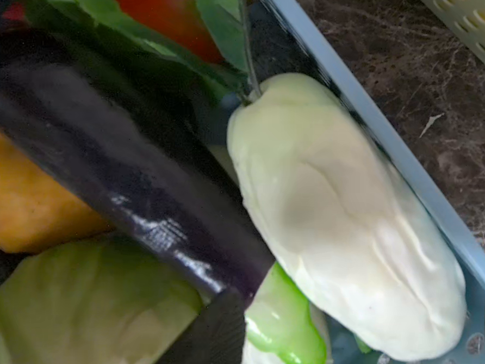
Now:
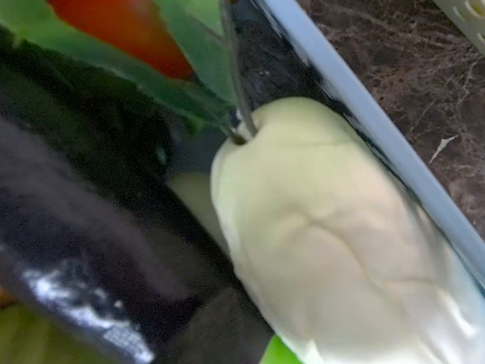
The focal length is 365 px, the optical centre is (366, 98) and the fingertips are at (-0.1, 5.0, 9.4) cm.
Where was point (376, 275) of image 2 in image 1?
[350, 204]
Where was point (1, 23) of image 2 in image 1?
[85, 10]
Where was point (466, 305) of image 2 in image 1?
[428, 244]
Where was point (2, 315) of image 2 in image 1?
[62, 247]
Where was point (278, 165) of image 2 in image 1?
[275, 117]
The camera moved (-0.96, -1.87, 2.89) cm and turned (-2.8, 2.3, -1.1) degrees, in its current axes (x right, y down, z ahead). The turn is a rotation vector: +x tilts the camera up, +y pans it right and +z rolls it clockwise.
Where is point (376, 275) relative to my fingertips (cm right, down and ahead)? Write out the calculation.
Match in image 1: (350, 204)
Lens distortion: small
With the camera's turn undone = (350, 204) rotated by (2.8, -2.3, 1.1) degrees = (334, 185)
Shift in y = 185 - 275 = -90 px
Pixels from centre = 185 - 98 = 87 px
Depth = (focal length · move down - pixels from centre · move ahead) / shift = (365 · (-1.87) - 87 · 2.89) / (-90) = (-682.55 - 251.43) / (-90) = -933.98 / (-90) = 10.4 cm
Right of the camera ≈ 0.3 cm
Down from the camera ≈ 4.7 cm
From the fingertips = (right, down, depth) - fingertips = (0.3, 4.7, 10.4) - (-0.1, 5.0, 9.4) = (0.4, -0.3, 1.0) cm
Between the fingers? maybe
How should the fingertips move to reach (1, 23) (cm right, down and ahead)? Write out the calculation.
Match in image 1: (85, 10)
Lens distortion: small
With the camera's turn undone = (85, 10) rotated by (2.8, -2.3, 1.1) degrees = (59, -18)
Shift in x = 59 - 1 = 58 px
Pixels from centre = 59 - 366 = -307 px
Depth = (focal length · move right - pixels from centre · move ahead) / shift = (365 · (-0.96) - (-307) · 2.89) / 58 = (-350.4 - (-887.23)) / 58 = 536.83 / 58 = 9.3 cm
Right of the camera = (x - centre x) · depth / focal length = (1 - 366) · 9.3 / 365 = -9.3 cm
Down from the camera = (y - centre y) · depth / focal length = (23 - 98) · 9.3 / 365 = -1.9 cm
From the fingertips = (right, down, depth) - fingertips = (-9.3, -1.9, 9.3) - (-0.1, 5.0, 9.4) = (-9.2, -6.9, -0.1) cm
Between the fingers? no
